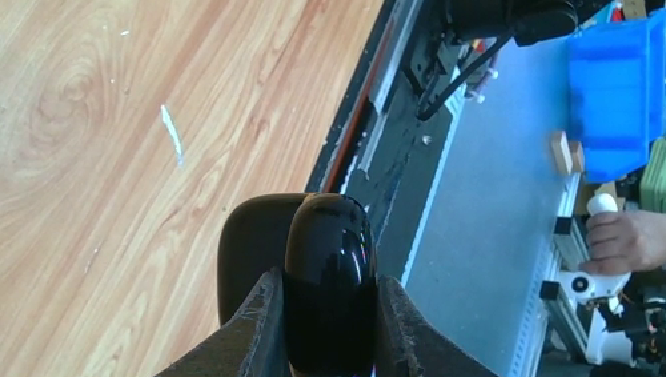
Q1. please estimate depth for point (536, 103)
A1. That's 78.2 centimetres.

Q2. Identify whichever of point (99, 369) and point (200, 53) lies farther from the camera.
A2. Point (200, 53), I'd say.

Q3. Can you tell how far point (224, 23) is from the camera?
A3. 33.8 centimetres from the camera.

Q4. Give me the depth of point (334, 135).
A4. It's roughly 42.8 centimetres from the lens.

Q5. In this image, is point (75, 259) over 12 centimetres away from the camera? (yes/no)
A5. Yes

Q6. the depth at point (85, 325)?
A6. Looks like 27.4 centimetres.

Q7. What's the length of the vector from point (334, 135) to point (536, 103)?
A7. Around 45.3 centimetres.

